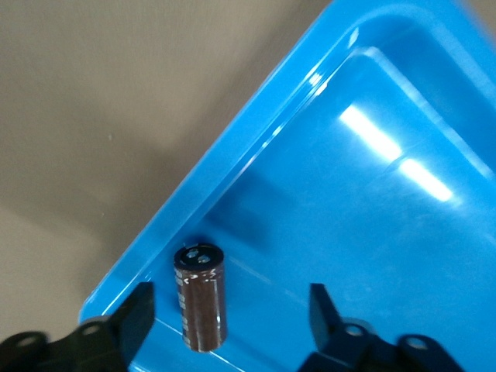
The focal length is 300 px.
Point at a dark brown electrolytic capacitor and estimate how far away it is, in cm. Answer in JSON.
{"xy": [200, 297], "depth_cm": 16.8}
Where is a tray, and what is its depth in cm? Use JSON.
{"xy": [372, 201], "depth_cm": 17.8}
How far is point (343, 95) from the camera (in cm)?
15.6
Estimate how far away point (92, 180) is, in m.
0.177
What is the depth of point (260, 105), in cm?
12.9
